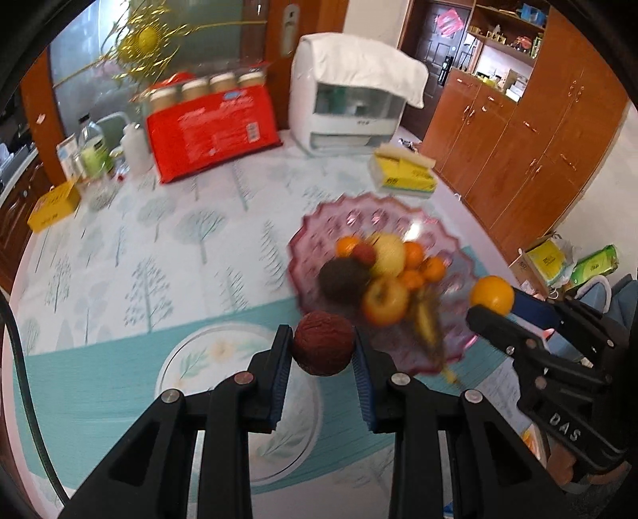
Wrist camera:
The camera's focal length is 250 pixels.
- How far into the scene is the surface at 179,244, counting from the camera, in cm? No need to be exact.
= 35
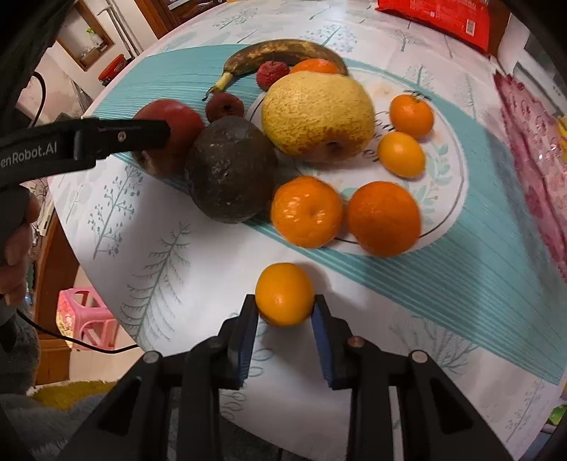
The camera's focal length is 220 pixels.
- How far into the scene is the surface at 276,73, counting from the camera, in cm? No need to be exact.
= 15
